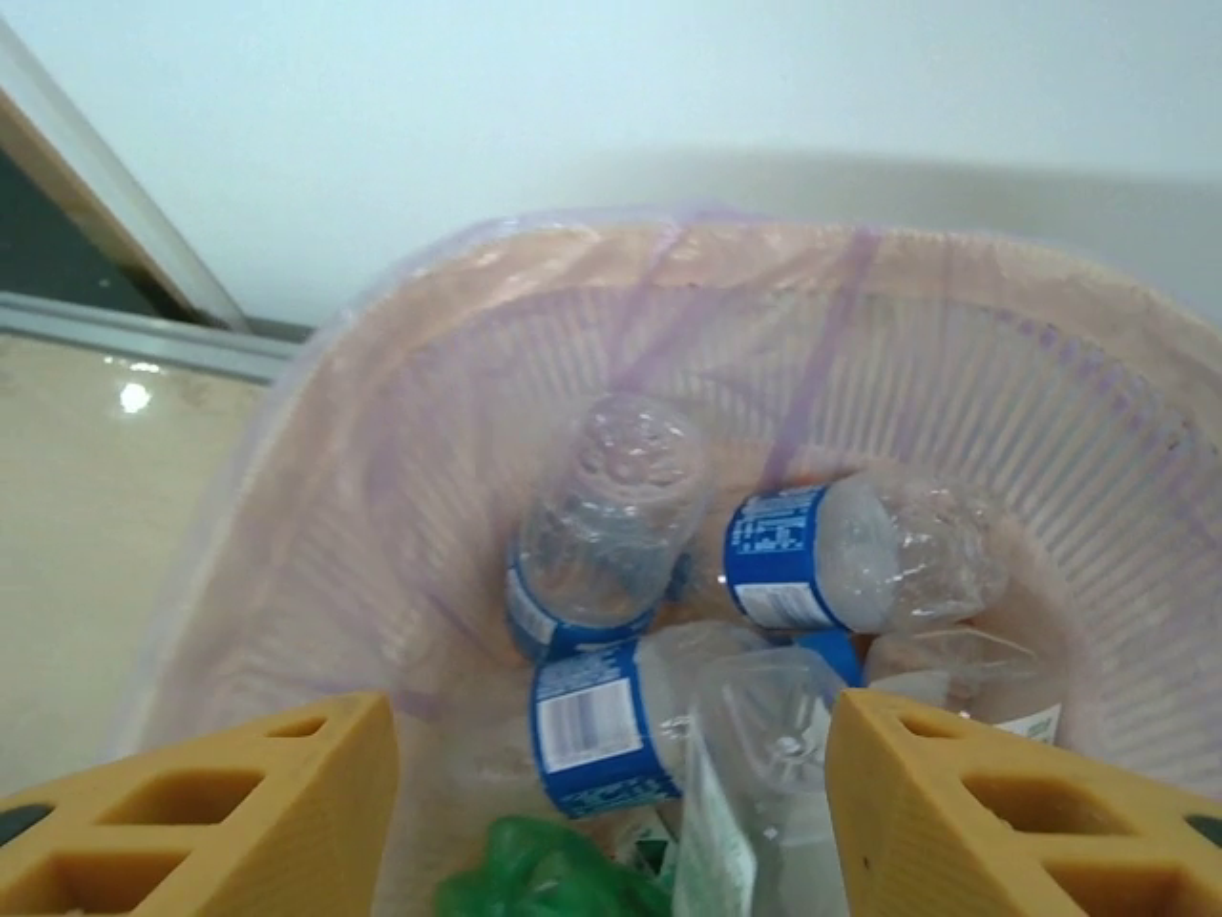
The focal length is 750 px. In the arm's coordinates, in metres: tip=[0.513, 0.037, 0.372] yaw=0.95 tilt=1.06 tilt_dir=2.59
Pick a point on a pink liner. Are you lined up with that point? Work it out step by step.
Pink liner: at (384, 384)
Spot straight below the gripper: (676, 856)
Gap right in the image ~ -0.080 m
Gap up in the image ~ 0.120 m
Image right, in the arm's axes = (cos(yaw), sin(yaw)) = (cos(0.95), sin(0.95)) = (0.582, 0.813)
Image up, in the arm's axes = (-sin(yaw), cos(yaw)) = (-0.813, 0.582)
Move = gap right * image right + gap up * image up = -0.080 * (0.582, 0.813) + 0.120 * (-0.813, 0.582) = (-0.144, 0.005) m
New position = tip + move = (0.513, 0.037) + (-0.144, 0.005) = (0.369, 0.042) m
Length of the move = sqrt((-0.144)**2 + 0.005**2) = 0.144 m
Lined up (within 0.02 m)? 0.144 >= 0.02, so no
